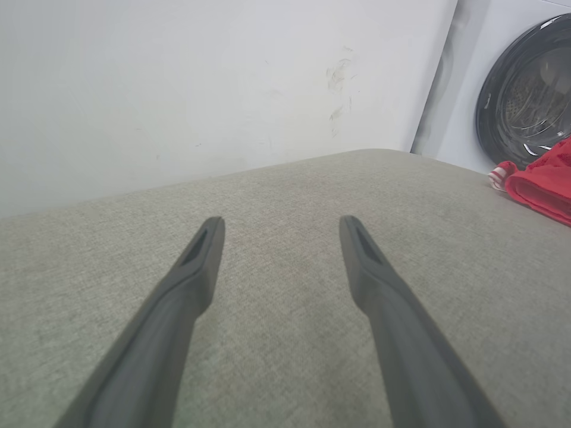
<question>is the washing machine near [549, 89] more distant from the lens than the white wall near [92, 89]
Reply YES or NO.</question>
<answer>YES.</answer>
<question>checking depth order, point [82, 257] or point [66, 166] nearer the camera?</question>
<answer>Point [82, 257].</answer>
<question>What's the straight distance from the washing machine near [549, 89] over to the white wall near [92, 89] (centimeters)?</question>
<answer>About 106.0 cm.</answer>
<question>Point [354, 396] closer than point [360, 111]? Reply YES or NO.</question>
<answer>YES.</answer>
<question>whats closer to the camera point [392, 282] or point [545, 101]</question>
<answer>Point [392, 282].</answer>
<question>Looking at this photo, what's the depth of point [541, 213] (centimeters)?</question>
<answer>About 32.9 cm.</answer>
